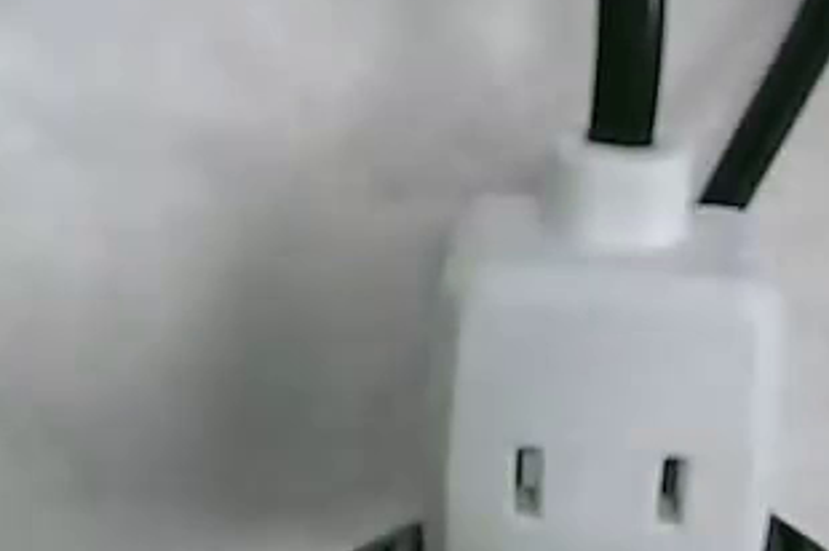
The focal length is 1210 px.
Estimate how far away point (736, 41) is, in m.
0.106
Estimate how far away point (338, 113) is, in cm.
10.2
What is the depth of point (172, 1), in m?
0.093
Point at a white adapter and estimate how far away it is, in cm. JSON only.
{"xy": [608, 335], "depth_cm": 9.9}
